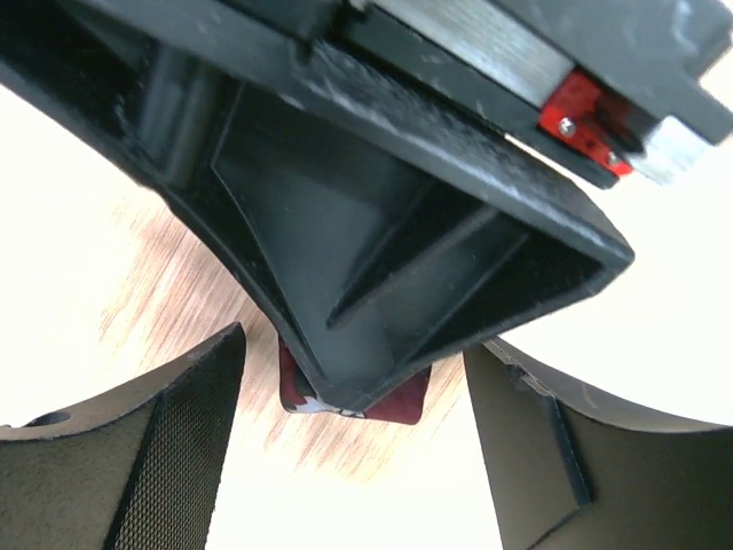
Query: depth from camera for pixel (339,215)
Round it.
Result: 7 centimetres
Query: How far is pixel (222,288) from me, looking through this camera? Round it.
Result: 15 centimetres
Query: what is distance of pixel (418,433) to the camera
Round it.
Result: 16 centimetres
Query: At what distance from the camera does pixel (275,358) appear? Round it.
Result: 15 centimetres
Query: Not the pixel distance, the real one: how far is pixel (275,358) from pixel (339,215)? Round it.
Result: 9 centimetres
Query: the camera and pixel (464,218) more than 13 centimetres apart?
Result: no
